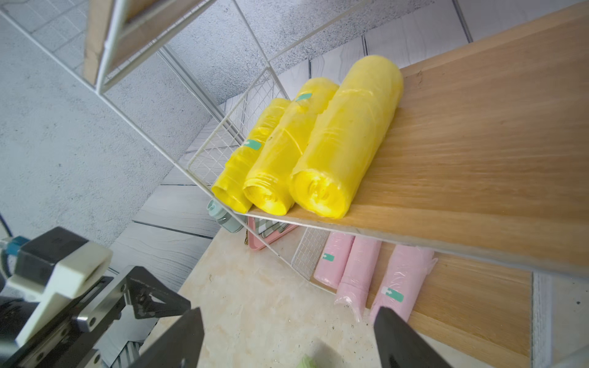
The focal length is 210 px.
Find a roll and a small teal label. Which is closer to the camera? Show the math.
Roll: pixel (350, 129), depth ≈ 13.7 cm
Small teal label: pixel (250, 143), depth ≈ 22.5 cm
Depths: 13.7 < 22.5
Closer: roll
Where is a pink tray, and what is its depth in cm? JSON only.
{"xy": [254, 247], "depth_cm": 55.7}
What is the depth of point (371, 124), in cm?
14.5
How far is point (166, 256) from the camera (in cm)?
67.0
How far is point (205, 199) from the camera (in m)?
0.739
